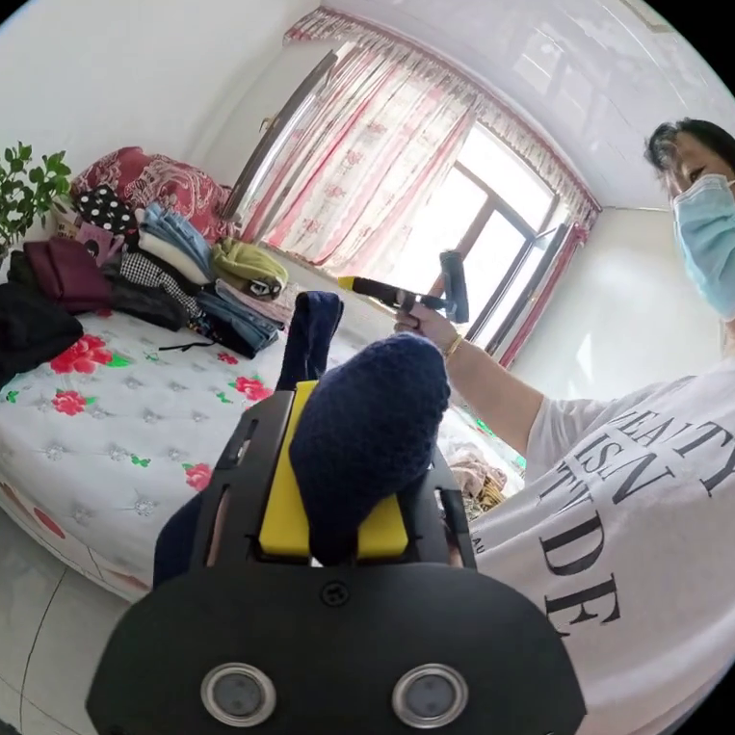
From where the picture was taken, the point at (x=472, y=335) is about 2.78 m away.
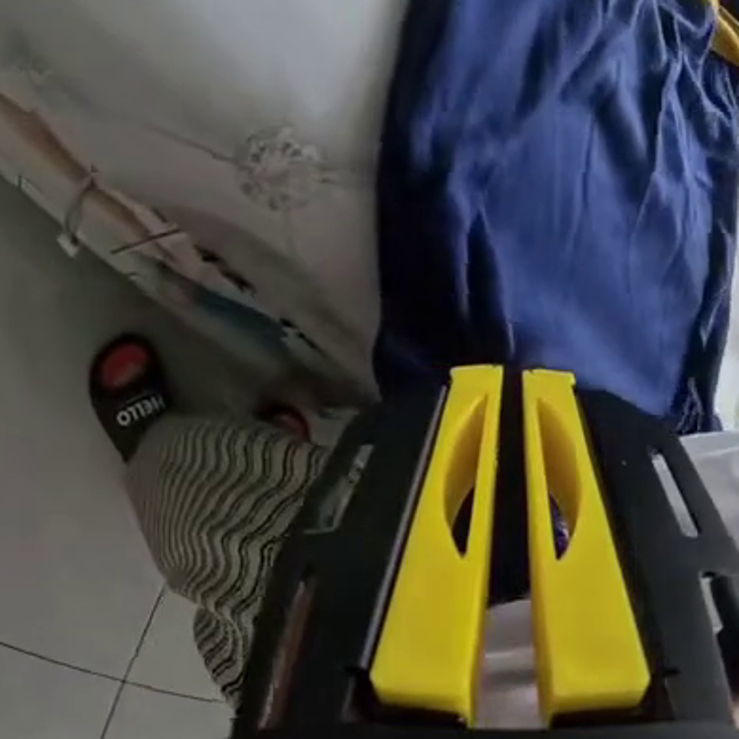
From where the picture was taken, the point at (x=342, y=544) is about 0.08 m away.
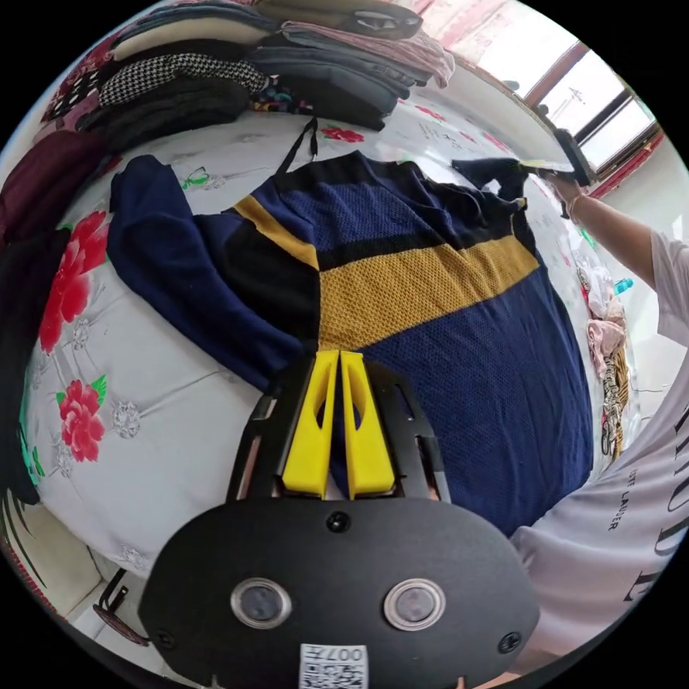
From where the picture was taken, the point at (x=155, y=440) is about 0.13 m away.
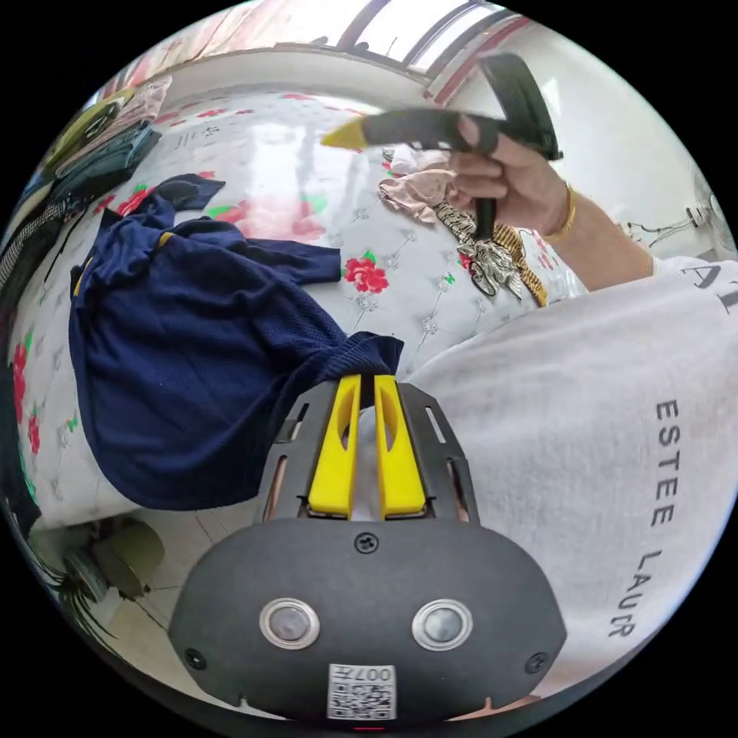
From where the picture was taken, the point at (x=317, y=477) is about 0.07 m away.
